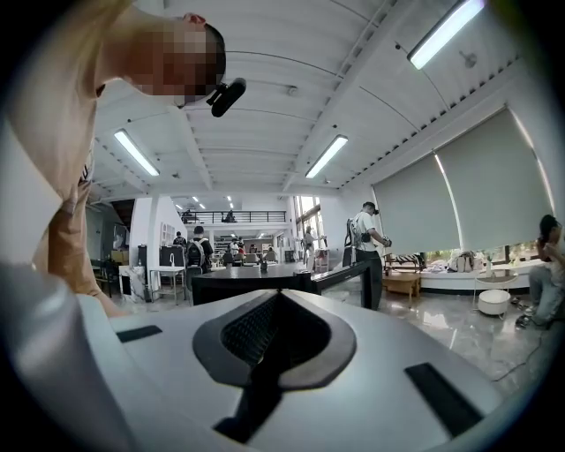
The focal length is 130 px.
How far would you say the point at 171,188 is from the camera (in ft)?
9.507

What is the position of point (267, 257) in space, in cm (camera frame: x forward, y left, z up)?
(411.9, 38.4, -89.5)

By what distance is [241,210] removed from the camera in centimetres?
404.5

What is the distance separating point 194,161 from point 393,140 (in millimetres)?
3897

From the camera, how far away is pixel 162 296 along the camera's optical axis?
227.8cm

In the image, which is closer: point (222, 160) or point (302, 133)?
point (302, 133)

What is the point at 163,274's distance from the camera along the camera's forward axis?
253.3 centimetres

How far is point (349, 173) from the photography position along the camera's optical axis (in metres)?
3.294

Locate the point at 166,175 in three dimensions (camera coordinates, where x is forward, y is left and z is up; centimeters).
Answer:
(255.3, 277.6, 131.0)

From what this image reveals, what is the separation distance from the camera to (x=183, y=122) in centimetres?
128.8

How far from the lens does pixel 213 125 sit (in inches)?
64.32

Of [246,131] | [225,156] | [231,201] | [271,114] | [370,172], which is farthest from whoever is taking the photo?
[231,201]

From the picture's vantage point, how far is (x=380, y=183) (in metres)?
2.998

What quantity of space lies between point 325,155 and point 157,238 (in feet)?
14.388

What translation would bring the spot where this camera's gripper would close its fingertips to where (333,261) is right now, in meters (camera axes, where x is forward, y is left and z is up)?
(4.278, -1.846, -1.091)

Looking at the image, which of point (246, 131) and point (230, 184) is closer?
point (246, 131)

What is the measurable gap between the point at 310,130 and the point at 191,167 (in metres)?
2.577

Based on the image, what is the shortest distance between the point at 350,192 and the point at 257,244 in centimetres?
345.2

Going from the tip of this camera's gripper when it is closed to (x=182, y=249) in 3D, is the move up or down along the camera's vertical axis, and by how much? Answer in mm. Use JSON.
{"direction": "down", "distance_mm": 483}

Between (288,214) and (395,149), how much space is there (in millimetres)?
3506

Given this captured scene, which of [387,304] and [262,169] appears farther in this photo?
[262,169]

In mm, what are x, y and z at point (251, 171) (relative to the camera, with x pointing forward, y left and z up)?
(3012, 693, 1366)

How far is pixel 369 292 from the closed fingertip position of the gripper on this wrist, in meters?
0.639

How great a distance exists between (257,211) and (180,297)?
3.106 m

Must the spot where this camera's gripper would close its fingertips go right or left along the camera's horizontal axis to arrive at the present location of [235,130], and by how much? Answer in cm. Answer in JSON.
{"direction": "left", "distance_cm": 71.4}

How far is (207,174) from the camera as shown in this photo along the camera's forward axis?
2686 millimetres

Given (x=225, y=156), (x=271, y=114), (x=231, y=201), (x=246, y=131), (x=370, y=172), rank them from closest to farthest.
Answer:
(x=271, y=114) → (x=246, y=131) → (x=225, y=156) → (x=370, y=172) → (x=231, y=201)
